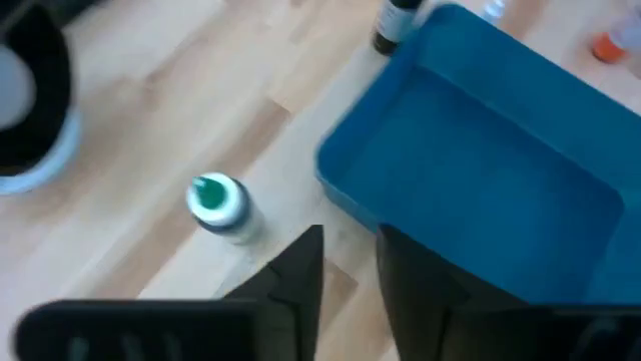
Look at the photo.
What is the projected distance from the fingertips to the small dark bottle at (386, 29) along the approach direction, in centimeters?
23 cm more.

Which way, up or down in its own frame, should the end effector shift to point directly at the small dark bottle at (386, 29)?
It's up in the gripper's frame.

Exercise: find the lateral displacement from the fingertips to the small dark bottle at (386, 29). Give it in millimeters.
46 mm to the right, roughly.

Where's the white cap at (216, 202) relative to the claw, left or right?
I'd say left.

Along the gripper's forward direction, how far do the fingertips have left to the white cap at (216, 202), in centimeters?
The white cap at (216, 202) is 6 cm ahead.

